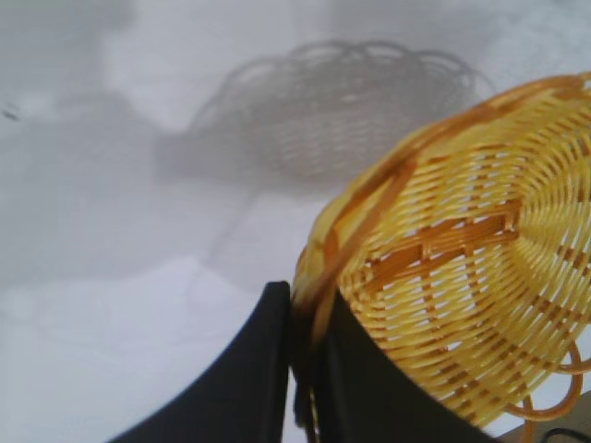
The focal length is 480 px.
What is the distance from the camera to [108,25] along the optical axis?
187 millimetres

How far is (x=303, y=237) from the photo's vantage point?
245 mm

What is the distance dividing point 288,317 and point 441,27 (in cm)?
18.6

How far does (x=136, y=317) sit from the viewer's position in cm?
22.7

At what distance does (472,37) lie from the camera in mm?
240

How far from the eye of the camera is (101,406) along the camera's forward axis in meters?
0.234

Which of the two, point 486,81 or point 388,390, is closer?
point 388,390

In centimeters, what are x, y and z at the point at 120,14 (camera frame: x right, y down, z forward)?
(-7.1, -7.6, 18.8)

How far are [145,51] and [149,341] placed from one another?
0.135m

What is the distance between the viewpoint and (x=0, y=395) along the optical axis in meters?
0.215

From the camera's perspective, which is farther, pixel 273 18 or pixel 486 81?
pixel 486 81

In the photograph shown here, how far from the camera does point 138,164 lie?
207mm

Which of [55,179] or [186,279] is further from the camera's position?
[186,279]

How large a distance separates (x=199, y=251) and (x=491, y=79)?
17.4 cm

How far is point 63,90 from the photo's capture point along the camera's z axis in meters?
0.189

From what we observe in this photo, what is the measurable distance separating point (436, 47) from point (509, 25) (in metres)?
0.043

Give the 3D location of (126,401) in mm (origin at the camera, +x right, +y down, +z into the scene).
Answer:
(-87, 95, 238)
